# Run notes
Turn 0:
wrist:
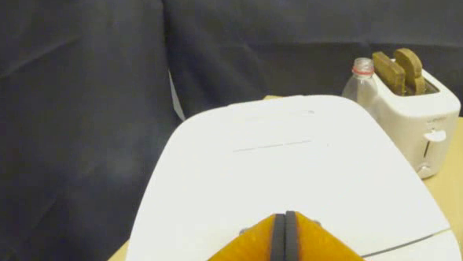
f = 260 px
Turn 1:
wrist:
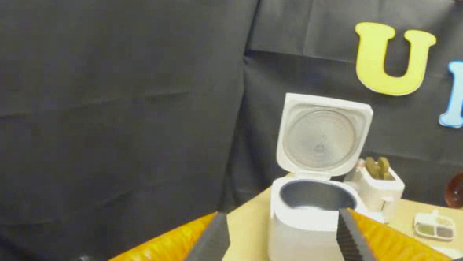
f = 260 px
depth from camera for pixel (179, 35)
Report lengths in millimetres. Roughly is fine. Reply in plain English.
From the viewpoint of this photo, pixel (179, 35) is 944 millimeters away.
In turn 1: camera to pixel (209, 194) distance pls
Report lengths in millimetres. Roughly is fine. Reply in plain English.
From where the picture was taken, pixel (209, 194) is about 1329 millimeters away.
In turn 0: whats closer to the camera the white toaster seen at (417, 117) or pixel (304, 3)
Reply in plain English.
For the white toaster seen at (417, 117) versus pixel (304, 3), closer to the camera is the white toaster seen at (417, 117).
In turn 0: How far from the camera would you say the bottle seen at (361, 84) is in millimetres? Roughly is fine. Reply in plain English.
The bottle seen at (361, 84) is at a depth of 379 millimeters.
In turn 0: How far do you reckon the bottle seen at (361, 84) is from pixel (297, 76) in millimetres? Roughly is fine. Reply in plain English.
Taking depth into account, the bottle seen at (361, 84) and pixel (297, 76) are 378 millimeters apart.
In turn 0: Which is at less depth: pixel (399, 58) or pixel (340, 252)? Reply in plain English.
In the depth comparison of pixel (399, 58) and pixel (340, 252), the closer one is pixel (340, 252).
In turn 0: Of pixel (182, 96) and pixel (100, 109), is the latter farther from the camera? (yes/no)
no
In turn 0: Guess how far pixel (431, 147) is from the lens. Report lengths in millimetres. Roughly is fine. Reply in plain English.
The distance from the camera to pixel (431, 147) is 331 millimeters.
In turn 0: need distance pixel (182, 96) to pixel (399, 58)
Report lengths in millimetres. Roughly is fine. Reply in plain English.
The distance from pixel (182, 96) to pixel (399, 58) is 815 millimeters.
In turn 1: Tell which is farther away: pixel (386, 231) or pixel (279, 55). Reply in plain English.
From the camera's viewpoint, the farther of pixel (386, 231) and pixel (279, 55) is pixel (279, 55).
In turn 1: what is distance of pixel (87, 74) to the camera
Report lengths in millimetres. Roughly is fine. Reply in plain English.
The distance from the camera to pixel (87, 74) is 704 millimeters.
